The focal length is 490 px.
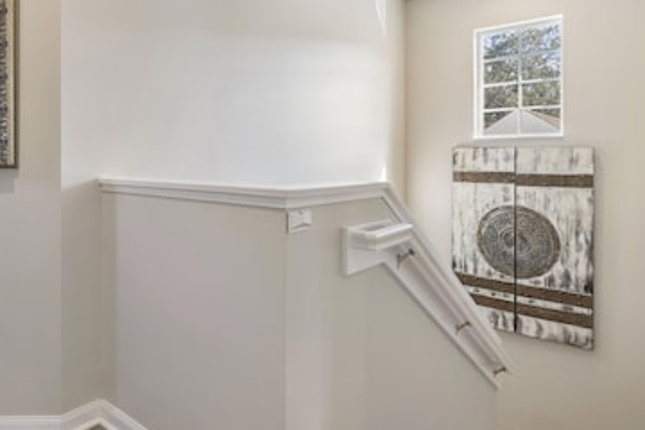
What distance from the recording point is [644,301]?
147 inches

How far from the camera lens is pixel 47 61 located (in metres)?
1.79

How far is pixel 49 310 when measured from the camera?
1898 mm

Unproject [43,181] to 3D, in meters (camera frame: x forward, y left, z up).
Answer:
(1.84, 1.13, 0.13)

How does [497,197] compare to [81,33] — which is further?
[497,197]

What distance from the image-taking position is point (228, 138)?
2.78 metres

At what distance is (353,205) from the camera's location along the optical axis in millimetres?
1702

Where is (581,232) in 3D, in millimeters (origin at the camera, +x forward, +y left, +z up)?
(3861, -1791, -91)

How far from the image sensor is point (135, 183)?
6.08ft

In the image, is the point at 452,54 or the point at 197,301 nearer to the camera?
the point at 197,301

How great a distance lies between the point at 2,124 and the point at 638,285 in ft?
13.0

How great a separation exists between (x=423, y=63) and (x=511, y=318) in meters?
2.22

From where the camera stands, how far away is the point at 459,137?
437 cm

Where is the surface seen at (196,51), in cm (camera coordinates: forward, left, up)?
(249, 68, 88)

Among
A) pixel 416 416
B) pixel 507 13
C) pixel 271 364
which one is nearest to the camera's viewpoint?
pixel 271 364

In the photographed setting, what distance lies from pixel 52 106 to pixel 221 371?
4.00ft

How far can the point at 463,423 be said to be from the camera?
264cm

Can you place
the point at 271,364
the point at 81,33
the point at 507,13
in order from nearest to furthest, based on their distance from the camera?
the point at 271,364 < the point at 81,33 < the point at 507,13

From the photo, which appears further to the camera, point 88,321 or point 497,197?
point 497,197

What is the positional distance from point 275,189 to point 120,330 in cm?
108

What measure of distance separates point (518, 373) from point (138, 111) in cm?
350

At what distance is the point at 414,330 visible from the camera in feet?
7.29

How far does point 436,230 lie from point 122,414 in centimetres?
320
